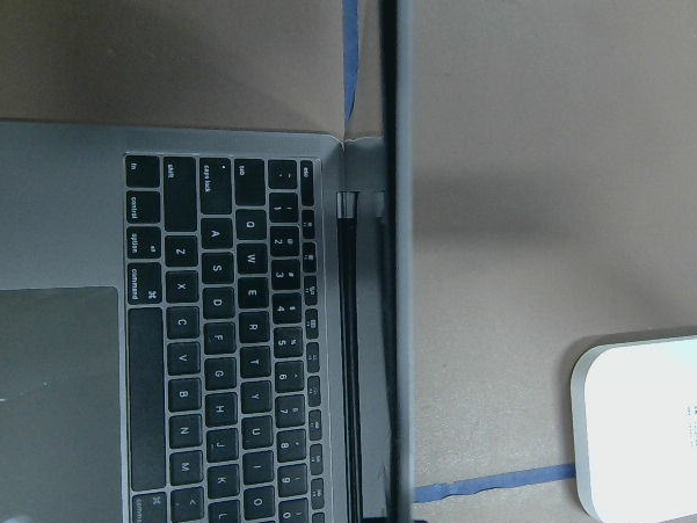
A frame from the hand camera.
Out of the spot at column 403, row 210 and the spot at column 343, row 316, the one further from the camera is the spot at column 343, row 316.
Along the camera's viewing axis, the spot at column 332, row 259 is 0.308 m out.
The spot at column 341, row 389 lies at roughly 0.302 m from the camera.
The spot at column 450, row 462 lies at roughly 0.335 m from the camera.
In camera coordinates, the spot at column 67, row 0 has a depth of 0.290 m.
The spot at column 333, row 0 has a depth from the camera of 0.332 m.
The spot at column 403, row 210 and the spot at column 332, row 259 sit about 0.203 m from each other.
